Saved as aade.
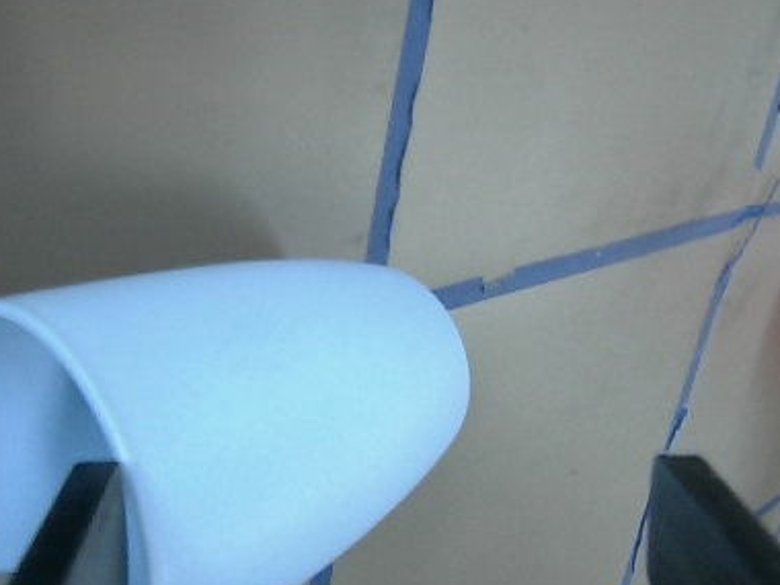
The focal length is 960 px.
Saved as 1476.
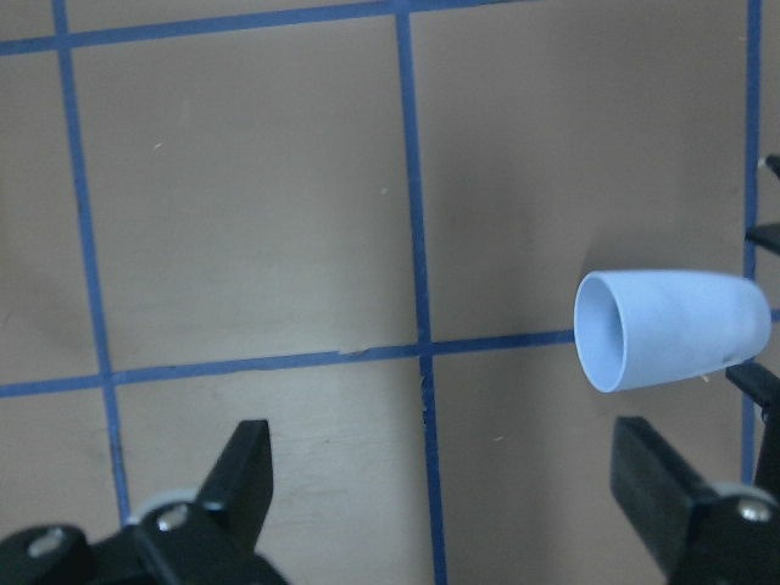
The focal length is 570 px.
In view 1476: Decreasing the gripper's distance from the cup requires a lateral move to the right.
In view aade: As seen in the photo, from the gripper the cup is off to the left.
